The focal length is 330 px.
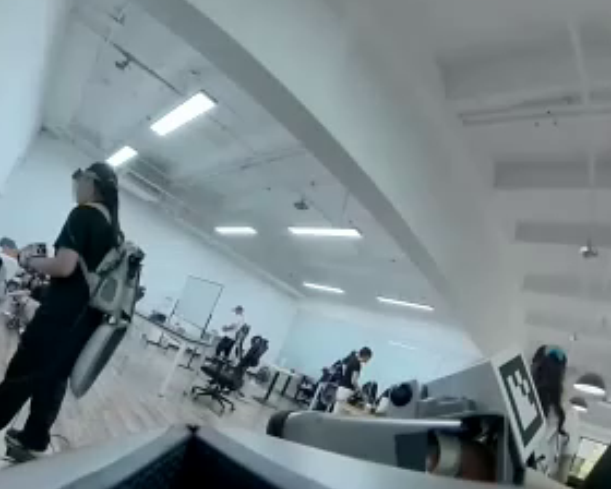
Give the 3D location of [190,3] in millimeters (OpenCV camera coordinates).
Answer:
(-368, -943, 1082)

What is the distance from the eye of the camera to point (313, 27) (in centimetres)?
159.6

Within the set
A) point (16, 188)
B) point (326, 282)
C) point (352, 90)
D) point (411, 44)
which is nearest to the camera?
point (352, 90)

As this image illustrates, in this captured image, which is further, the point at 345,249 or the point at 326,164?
the point at 345,249

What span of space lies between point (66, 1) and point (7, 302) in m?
3.238

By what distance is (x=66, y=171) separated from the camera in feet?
13.000

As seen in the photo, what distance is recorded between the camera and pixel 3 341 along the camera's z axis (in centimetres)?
210.0

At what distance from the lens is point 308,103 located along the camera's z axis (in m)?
1.558

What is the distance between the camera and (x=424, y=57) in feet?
7.753

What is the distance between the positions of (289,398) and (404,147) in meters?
3.727

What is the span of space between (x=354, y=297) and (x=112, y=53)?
469.2 centimetres

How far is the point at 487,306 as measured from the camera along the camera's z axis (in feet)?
12.784

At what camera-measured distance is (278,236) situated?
203.19 inches

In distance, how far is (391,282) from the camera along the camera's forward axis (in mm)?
5200

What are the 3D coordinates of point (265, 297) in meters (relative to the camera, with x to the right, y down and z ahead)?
(-0.595, 0.819, 5.065)

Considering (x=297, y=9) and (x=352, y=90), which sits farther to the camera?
(x=352, y=90)

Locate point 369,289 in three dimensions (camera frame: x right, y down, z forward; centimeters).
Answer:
(100.8, 68.0, 531.8)

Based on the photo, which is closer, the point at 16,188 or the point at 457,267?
the point at 457,267

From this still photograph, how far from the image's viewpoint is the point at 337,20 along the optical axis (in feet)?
5.675

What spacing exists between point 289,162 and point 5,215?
3912 millimetres

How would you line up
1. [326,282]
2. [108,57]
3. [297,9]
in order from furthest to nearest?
[326,282], [108,57], [297,9]

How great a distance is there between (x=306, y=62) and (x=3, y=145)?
121.72 inches

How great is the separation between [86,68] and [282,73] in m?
2.892
